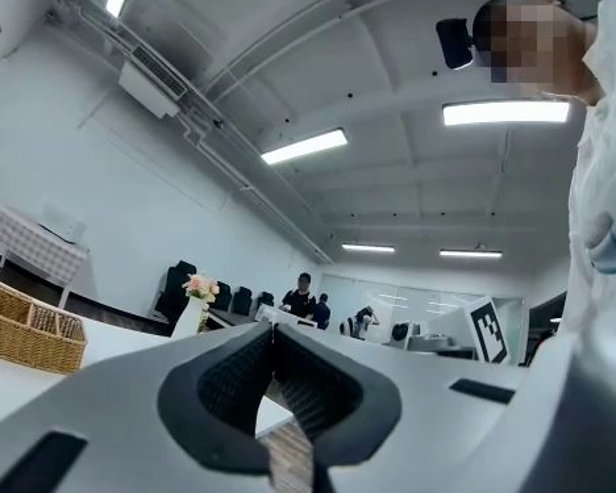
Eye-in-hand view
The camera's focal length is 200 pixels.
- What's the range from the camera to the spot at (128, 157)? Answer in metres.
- It's about 1.9 m away.
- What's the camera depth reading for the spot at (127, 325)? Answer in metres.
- 1.9 m from the camera.
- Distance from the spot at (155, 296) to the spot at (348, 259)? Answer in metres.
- Best guess: 4.9 m.
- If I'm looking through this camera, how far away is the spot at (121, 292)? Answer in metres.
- I'd say 2.0 m.
